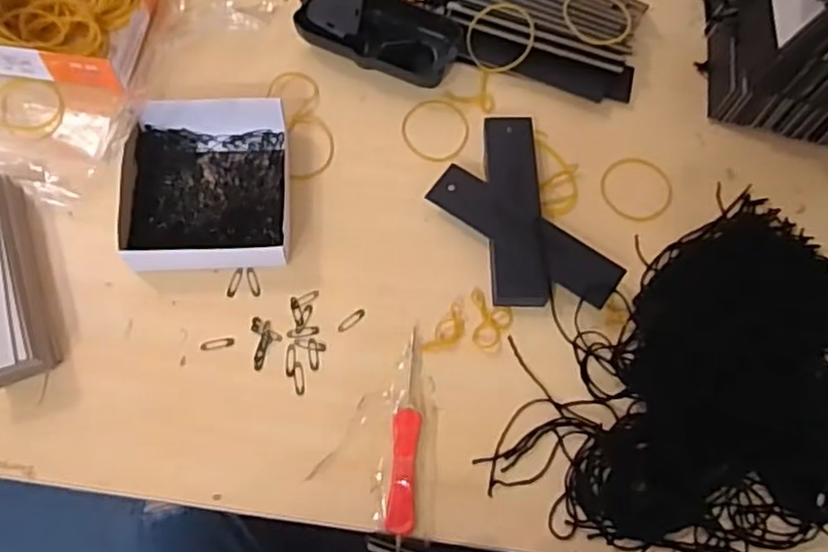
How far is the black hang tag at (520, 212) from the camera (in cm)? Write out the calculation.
Opposite edges: (511, 117), (522, 307)
Actual size ≈ 12.1 cm
Size in the image = √((522 − 511)² + (307 − 117)²) = 190 px
Focal length ≈ 670 px
Distance = focal length × actual size / size in the image = 670 × 12.1 / 190 = 42.7 cm
